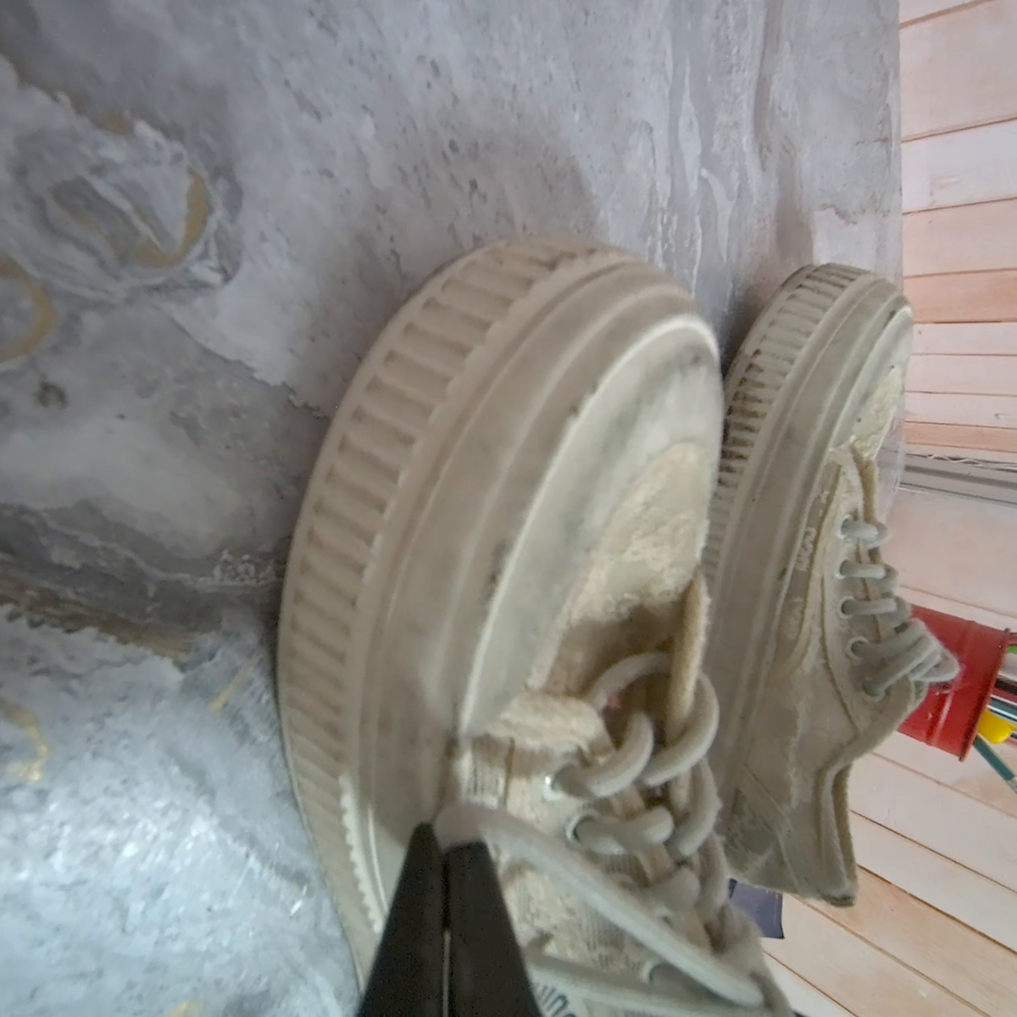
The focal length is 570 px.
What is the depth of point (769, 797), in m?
0.222
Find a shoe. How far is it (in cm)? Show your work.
Position in the image: (825, 662)
Edges: (808, 267), (844, 903)
Apparent span = √((844 − 808)² + (903 − 267)²) = 637 px
True span ≈ 23.4 cm
Depth = focal length × true span ÷ apparent span = 570 × 23.4 ÷ 637 = 20.9 cm
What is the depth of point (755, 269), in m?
0.231
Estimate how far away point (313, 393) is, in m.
0.105
